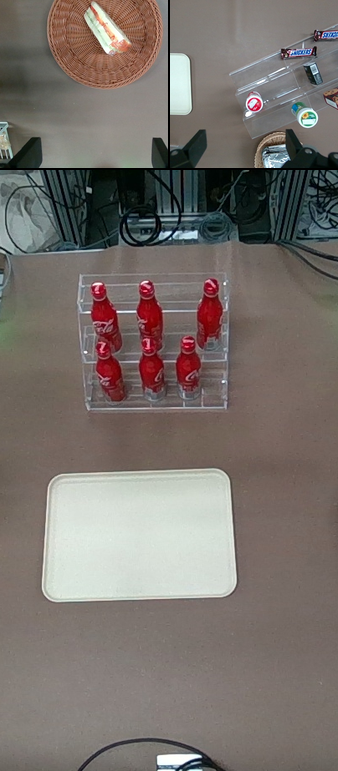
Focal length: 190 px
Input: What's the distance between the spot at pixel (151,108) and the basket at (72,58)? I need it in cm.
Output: 29.1 cm
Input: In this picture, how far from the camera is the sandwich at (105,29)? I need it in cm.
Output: 42.3 cm
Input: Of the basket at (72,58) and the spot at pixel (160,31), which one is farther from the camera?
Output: the basket at (72,58)
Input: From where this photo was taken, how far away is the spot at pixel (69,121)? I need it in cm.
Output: 64.7 cm
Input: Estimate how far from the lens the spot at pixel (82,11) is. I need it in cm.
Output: 50.0 cm
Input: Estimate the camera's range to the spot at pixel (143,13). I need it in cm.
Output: 46.6 cm
